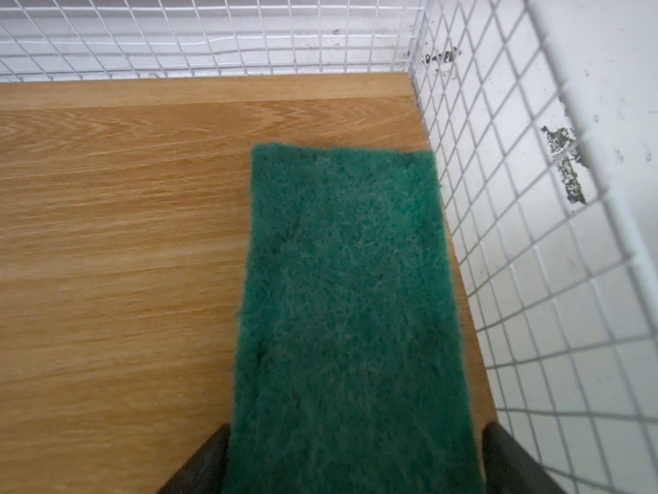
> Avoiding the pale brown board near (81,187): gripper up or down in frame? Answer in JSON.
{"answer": "down"}
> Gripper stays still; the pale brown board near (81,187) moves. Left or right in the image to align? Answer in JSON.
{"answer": "right"}
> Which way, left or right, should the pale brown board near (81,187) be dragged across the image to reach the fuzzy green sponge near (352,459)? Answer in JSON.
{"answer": "right"}
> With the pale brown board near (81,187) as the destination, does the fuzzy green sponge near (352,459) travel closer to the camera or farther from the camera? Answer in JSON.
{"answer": "farther"}
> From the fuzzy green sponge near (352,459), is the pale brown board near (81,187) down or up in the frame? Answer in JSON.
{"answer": "up"}
